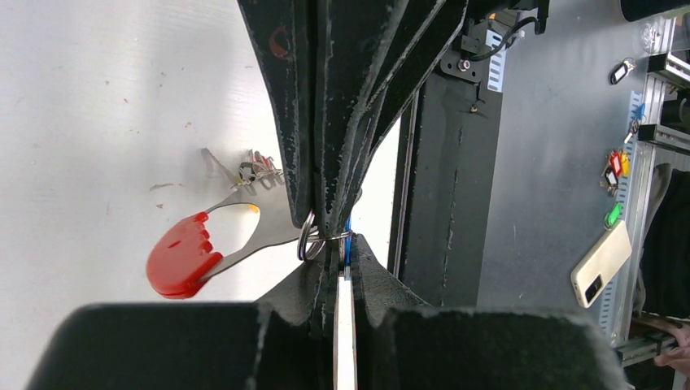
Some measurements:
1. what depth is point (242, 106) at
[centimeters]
31.5 centimeters
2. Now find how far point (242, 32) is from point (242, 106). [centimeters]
6.5 centimeters
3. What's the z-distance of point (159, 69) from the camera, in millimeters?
282 millimeters
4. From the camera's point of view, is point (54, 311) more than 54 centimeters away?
no
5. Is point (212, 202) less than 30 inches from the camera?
yes
